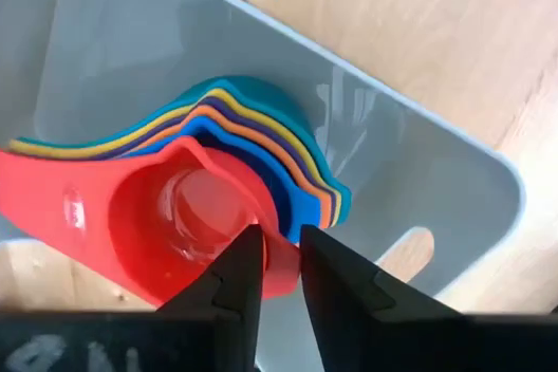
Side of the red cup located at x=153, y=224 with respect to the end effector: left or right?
Left

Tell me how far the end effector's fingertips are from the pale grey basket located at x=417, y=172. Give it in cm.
Roughly 10.0 cm

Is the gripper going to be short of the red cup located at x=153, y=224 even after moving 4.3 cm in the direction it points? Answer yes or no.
No

